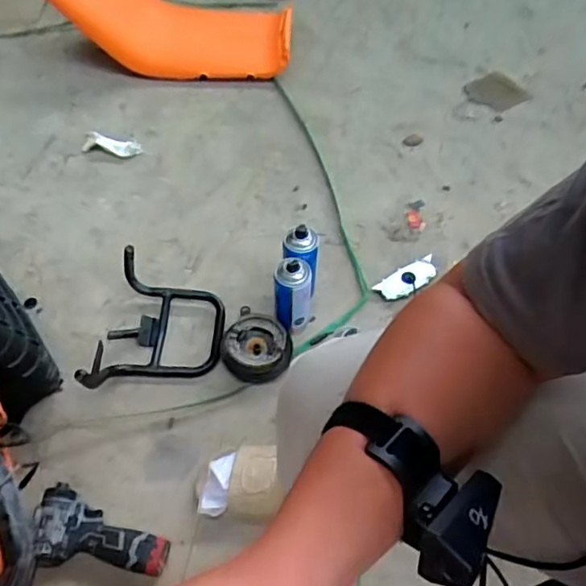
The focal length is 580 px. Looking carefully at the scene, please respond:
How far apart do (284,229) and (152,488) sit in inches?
22.15

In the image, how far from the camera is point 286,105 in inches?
52.14

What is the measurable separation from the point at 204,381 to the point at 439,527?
724 millimetres

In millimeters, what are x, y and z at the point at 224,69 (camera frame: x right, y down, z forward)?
(-157, -509, 1317)

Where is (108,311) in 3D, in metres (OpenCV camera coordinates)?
(-0.347, 0.036, 1.085)

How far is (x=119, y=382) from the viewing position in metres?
1.00

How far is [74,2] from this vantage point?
1131mm

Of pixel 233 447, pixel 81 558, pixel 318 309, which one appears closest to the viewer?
pixel 81 558

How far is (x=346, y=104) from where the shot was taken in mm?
1333

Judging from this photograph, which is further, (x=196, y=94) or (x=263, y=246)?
(x=196, y=94)

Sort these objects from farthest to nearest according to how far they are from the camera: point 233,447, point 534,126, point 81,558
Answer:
point 534,126 → point 233,447 → point 81,558

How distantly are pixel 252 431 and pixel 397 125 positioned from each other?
2.570 feet

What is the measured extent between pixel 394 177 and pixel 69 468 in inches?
33.75

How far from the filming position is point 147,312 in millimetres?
1075

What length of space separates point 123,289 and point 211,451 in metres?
0.36

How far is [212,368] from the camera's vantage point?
3.303 feet

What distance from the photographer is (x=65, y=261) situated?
1.13 meters

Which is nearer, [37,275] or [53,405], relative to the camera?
[53,405]

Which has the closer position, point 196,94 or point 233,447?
point 233,447

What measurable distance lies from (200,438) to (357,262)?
1.500ft

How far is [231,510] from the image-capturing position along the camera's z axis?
86.0cm

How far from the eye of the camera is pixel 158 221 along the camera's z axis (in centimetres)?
116.1

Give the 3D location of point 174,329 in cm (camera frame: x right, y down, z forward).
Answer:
(-21.9, 6.8, 106.8)
